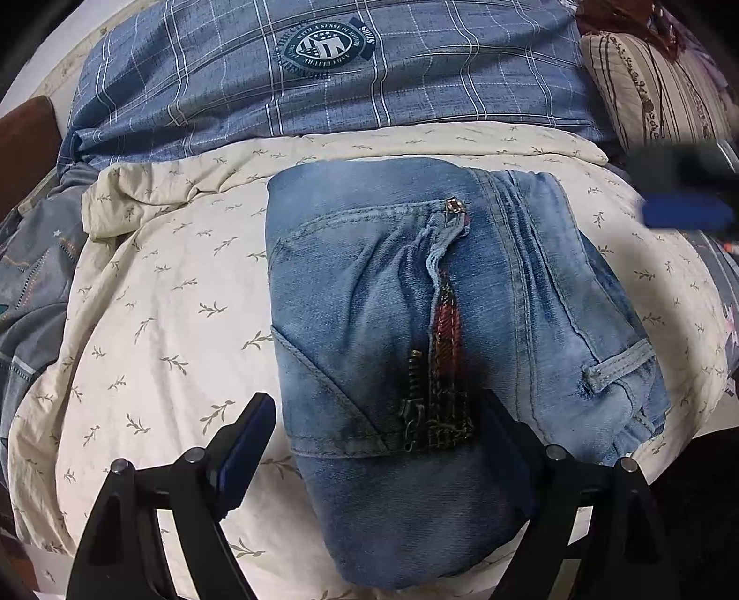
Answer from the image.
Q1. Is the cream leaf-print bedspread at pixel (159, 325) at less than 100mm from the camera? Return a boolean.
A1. false

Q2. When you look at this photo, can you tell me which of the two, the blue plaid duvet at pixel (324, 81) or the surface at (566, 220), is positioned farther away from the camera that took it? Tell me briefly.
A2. Probably the blue plaid duvet at pixel (324, 81).

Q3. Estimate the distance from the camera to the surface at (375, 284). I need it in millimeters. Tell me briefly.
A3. Around 116mm.

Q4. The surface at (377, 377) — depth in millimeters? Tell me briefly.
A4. 102mm, roughly.

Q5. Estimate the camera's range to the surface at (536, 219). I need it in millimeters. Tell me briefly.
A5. Roughly 146mm from the viewpoint.

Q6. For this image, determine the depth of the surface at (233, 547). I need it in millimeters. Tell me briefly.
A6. Approximately 93mm.

